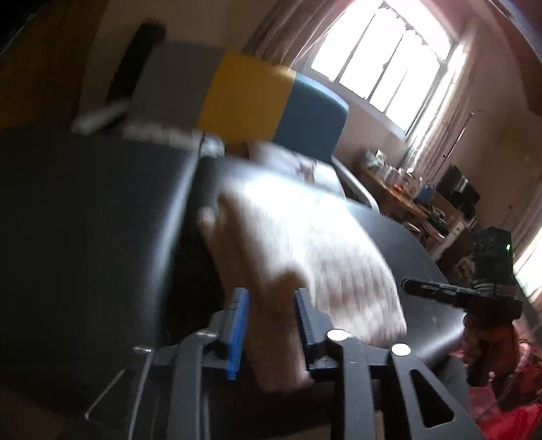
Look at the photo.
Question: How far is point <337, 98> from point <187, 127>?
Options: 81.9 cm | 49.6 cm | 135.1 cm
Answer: 81.9 cm

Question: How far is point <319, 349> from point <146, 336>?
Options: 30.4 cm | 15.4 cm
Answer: 15.4 cm

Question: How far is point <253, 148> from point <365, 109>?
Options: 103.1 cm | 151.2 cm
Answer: 103.1 cm

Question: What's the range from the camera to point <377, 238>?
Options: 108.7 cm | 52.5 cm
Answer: 52.5 cm

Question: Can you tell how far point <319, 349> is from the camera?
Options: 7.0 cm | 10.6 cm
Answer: 7.0 cm

